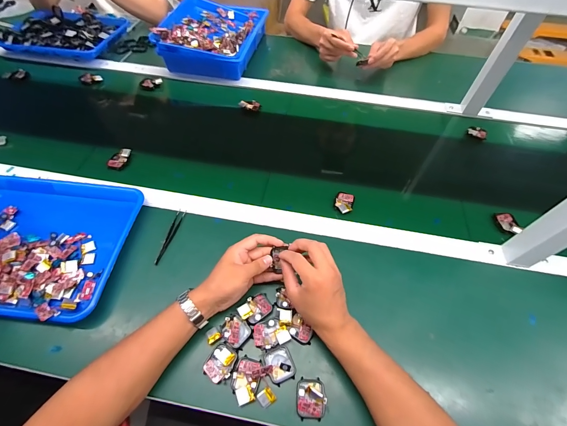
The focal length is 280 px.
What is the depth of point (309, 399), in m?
0.378
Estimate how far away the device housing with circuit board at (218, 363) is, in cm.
40.7
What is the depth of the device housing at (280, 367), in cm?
41.1
